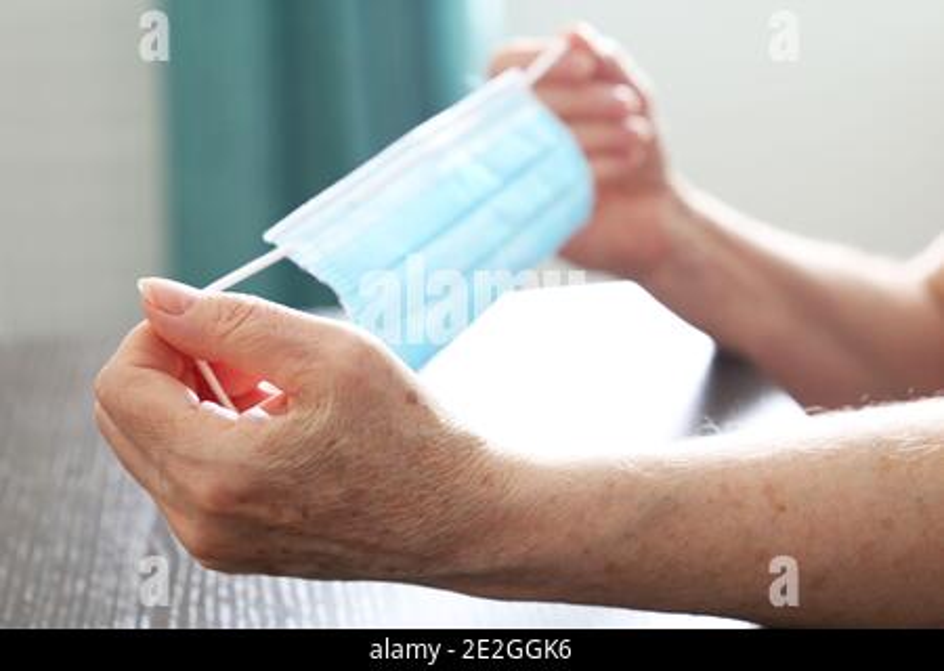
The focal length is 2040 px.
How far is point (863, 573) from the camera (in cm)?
63.3
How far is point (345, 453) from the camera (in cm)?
58.7
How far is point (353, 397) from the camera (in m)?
0.583
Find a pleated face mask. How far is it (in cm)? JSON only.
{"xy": [441, 217], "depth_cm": 80.2}
